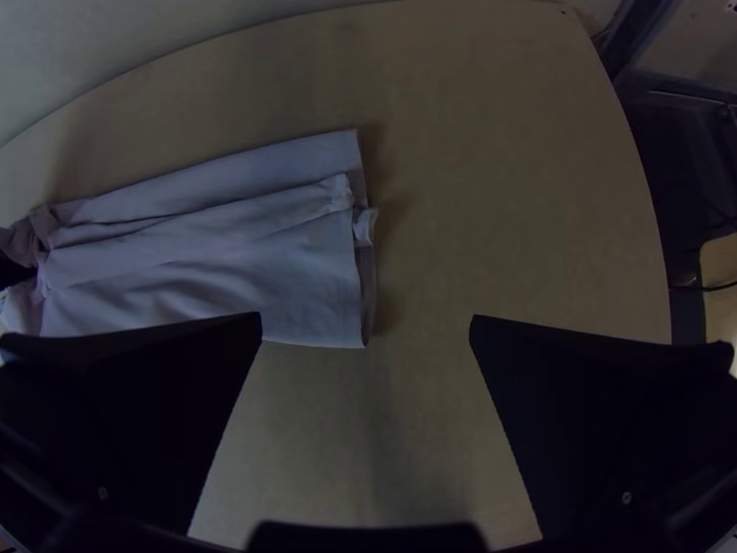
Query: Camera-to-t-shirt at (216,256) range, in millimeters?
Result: Along the camera's viewing axis, the t-shirt at (216,256) is 311 mm out.
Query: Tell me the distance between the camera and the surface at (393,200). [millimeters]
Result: Seen from the camera, the surface at (393,200) lies at a depth of 312 mm.
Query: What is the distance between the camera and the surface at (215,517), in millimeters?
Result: Judging by eye, the surface at (215,517) is 299 mm from the camera.
